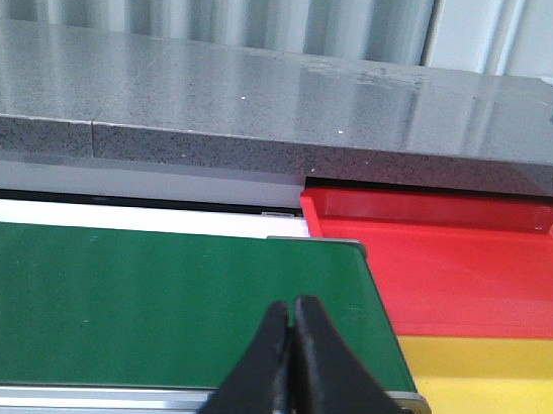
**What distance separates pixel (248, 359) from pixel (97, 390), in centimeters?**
approx 18.8 centimeters

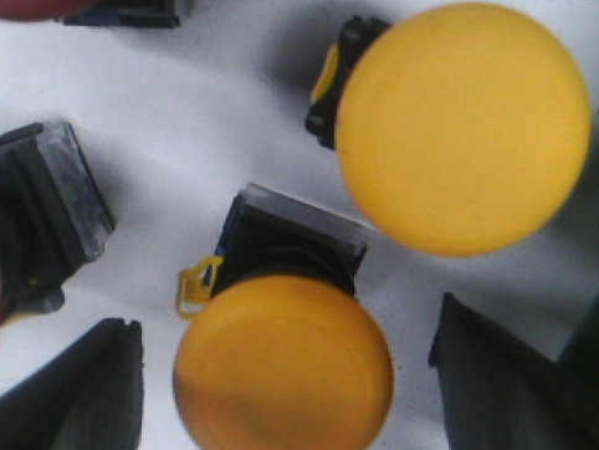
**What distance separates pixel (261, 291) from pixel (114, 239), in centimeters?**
approx 8.8 centimeters

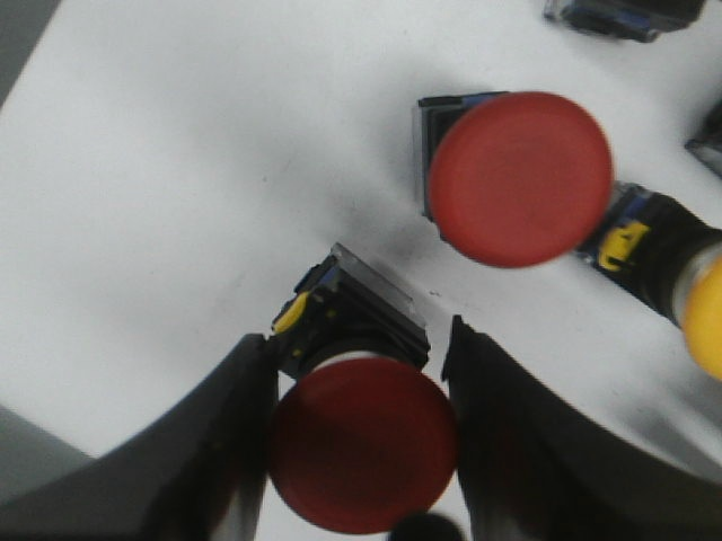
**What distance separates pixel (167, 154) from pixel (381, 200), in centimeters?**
approx 7.4 centimeters

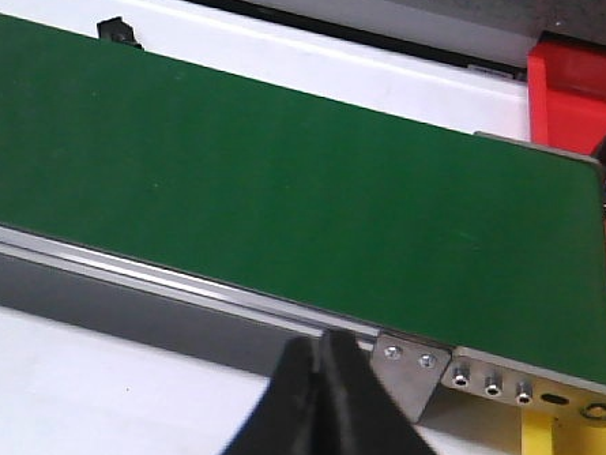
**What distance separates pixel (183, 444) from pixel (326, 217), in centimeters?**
approx 12.9 centimeters

